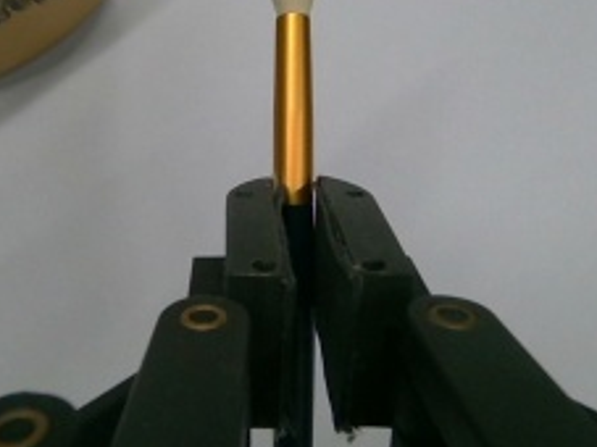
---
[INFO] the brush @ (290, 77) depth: 93 mm.
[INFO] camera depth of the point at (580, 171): 196 mm.
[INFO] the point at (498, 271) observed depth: 183 mm.
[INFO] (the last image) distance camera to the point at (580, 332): 179 mm.
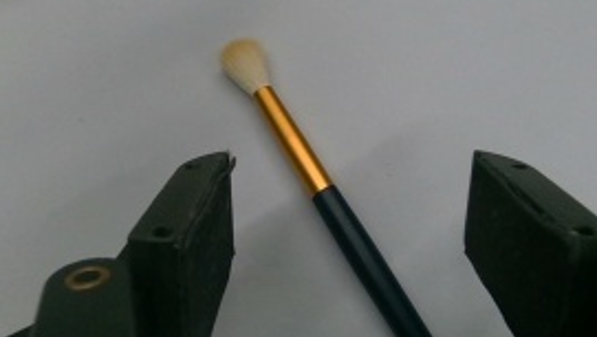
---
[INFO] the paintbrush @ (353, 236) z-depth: 124 mm.
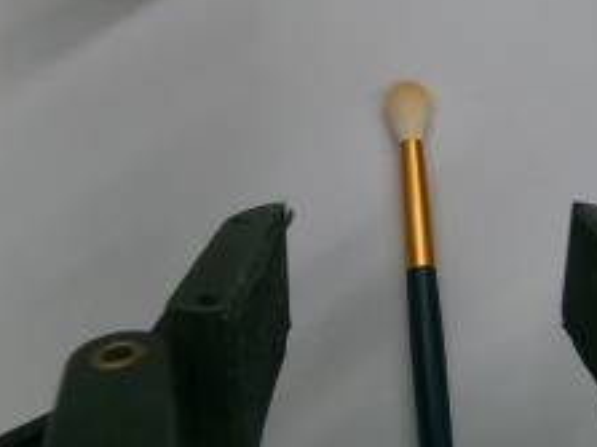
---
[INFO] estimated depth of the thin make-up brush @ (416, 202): 150 mm.
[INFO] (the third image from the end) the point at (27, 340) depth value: 167 mm.
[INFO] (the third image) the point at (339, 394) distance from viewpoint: 140 mm.
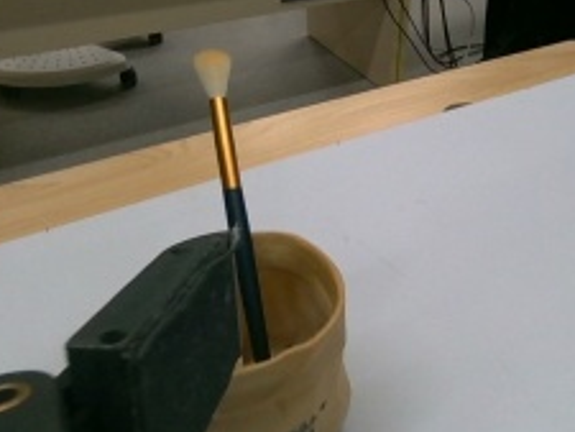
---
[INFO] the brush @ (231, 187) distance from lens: 212 mm.
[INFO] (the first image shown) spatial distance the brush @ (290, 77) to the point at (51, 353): 121 mm.
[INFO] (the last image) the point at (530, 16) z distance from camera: 1368 mm.
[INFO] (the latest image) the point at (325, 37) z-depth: 2039 mm.
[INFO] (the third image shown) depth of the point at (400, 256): 149 mm.
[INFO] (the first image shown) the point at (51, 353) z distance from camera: 166 mm.
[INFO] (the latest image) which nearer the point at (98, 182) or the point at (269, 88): The point at (98, 182).
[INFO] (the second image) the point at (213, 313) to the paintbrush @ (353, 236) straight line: 50 mm.
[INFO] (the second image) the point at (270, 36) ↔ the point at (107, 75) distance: 52 mm.
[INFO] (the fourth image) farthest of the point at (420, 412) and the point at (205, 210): The point at (205, 210).
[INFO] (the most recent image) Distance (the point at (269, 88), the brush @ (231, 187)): 1672 mm.
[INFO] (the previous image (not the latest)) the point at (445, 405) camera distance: 134 mm.
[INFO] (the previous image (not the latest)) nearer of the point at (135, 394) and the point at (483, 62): The point at (135, 394).
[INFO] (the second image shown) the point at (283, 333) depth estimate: 119 mm.
